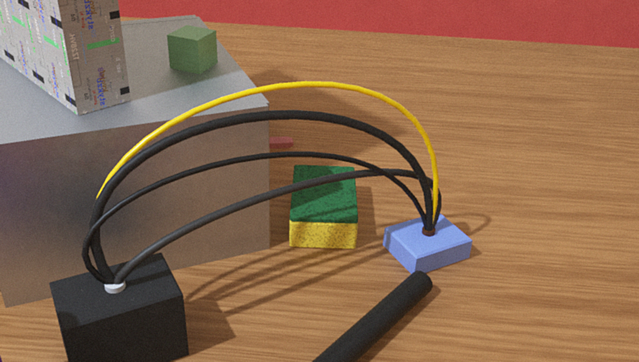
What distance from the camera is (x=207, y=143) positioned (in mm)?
603

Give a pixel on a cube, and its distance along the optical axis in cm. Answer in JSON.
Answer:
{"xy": [192, 49], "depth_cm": 65.6}

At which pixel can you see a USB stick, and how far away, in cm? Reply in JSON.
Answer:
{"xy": [280, 142], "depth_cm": 88.4}

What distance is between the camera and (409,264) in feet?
2.183

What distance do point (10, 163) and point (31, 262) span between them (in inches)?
4.11

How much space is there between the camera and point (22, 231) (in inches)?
22.57

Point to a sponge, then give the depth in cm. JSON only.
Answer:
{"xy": [323, 210], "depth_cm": 69.1}

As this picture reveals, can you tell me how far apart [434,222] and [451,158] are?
0.713 feet

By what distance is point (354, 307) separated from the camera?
2.047 feet

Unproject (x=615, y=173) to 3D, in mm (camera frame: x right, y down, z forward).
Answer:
(396, -10, 862)

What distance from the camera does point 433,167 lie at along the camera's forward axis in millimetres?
643

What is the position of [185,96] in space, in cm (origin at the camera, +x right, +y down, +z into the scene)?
(-12.9, -8.2, 62.1)

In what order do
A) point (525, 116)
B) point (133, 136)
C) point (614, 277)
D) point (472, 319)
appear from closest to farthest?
point (133, 136) → point (472, 319) → point (614, 277) → point (525, 116)

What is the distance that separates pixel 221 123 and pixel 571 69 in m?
0.863

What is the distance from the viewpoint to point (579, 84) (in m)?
1.125

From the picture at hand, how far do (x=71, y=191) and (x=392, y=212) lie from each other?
0.364m

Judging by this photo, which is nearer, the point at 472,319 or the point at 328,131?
the point at 472,319

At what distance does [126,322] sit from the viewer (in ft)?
1.679

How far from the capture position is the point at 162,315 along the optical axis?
52.6 centimetres

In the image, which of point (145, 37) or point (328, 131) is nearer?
point (145, 37)
